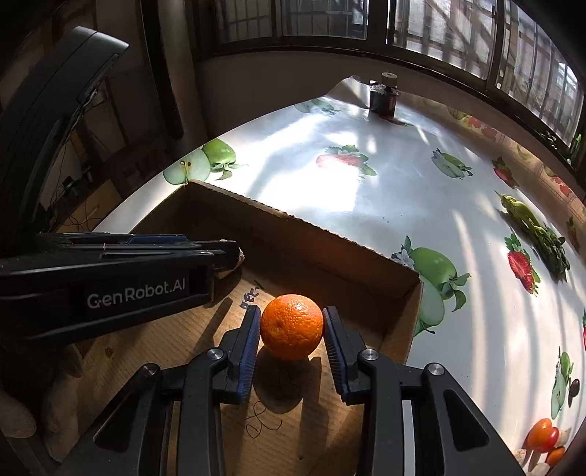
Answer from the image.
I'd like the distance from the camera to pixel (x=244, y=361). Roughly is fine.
8 centimetres

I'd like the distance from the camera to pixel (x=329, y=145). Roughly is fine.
28 centimetres

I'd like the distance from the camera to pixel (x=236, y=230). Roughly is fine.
18 centimetres

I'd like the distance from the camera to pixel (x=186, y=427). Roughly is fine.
4 centimetres

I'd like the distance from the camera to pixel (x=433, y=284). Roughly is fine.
16 centimetres

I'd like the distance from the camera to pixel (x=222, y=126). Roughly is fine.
160 centimetres

